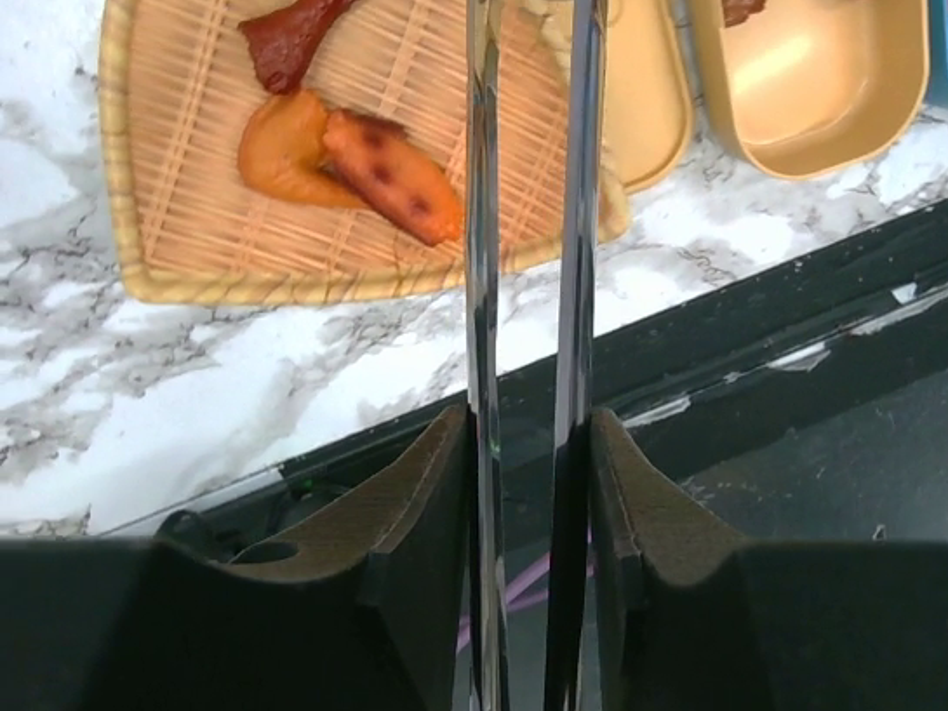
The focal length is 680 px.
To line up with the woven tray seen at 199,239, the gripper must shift left.
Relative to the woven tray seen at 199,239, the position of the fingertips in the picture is lower.
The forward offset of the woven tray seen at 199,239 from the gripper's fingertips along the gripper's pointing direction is 15.2 cm.
